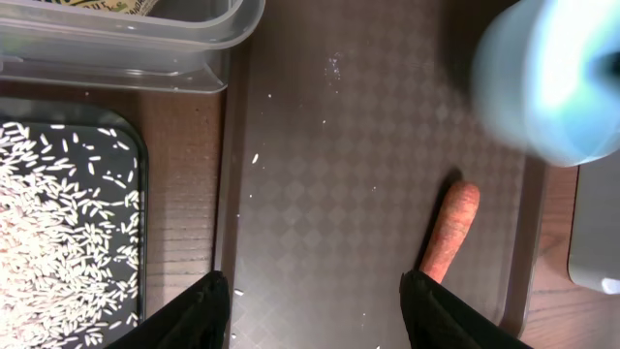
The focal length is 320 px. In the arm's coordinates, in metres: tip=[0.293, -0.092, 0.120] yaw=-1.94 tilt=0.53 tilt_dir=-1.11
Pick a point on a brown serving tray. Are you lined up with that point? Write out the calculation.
Brown serving tray: at (354, 135)
Spot straight below the gripper: (241, 211)
Gap right in the image ~ 0.084 m
Gap up in the image ~ 0.054 m
Image right, in the arm's axes = (cos(yaw), sin(yaw)) = (cos(-1.94), sin(-1.94)) = (-0.361, -0.933)
Image up, in the arm's axes = (-sin(yaw), cos(yaw)) = (0.933, -0.361)
Move = gap right * image right + gap up * image up = 0.084 * (-0.361, -0.933) + 0.054 * (0.933, -0.361) = (0.020, -0.098) m
New position = tip + move = (0.293, -0.092) + (0.020, -0.098) = (0.313, -0.190) m
Length of the move = sqrt(0.020**2 + (-0.098)**2) = 0.100 m
Lined up (within 0.02 m)? 0.100 >= 0.02, so no
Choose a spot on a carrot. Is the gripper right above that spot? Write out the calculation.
Carrot: at (459, 206)
Spot straight below the gripper: (241, 211)
Gap right in the image ~ 0.167 m
Gap up in the image ~ -0.001 m
Image right, in the arm's axes = (cos(yaw), sin(yaw)) = (cos(-1.94), sin(-1.94)) = (-0.361, -0.933)
Image up, in the arm's axes = (-sin(yaw), cos(yaw)) = (0.933, -0.361)
Move = gap right * image right + gap up * image up = 0.167 * (-0.361, -0.933) + (-0.001) * (0.933, -0.361) = (-0.061, -0.155) m
New position = tip + move = (0.293, -0.092) + (-0.061, -0.155) = (0.232, -0.247) m
Length of the move = sqrt((-0.061)**2 + (-0.155)**2) = 0.167 m
Lined up (within 0.02 m)? 0.167 >= 0.02, so no
